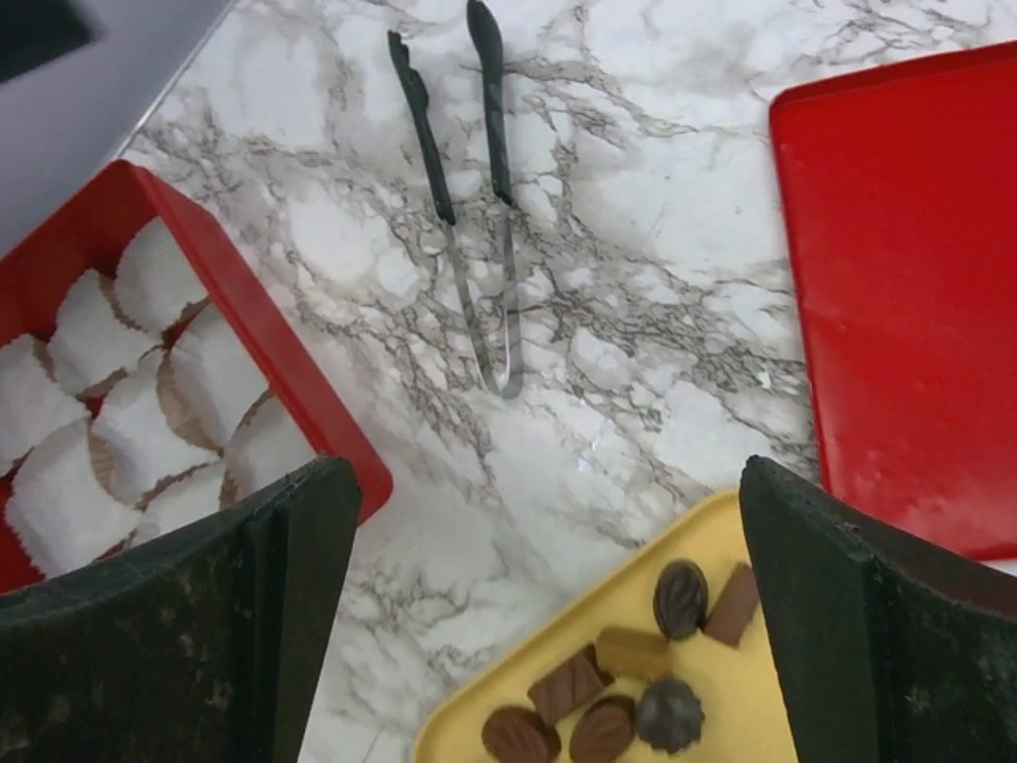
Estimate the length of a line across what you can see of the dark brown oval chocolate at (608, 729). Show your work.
Real size ≈ 2.6 cm
Edges: (576, 729), (634, 729)
Apparent size = 634 - 576 = 58 px
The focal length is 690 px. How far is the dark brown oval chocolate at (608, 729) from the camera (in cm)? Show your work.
Depth = focal length · real size / apparent size = 690 · 2.6 / 58 = 30.9 cm
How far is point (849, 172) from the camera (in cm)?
35.3
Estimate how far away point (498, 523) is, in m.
0.351
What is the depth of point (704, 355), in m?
0.348
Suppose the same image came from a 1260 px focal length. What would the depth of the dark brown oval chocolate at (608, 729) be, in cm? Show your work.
Depth = focal length · real size / apparent size = 1260 · 2.6 / 58 = 56.5 cm
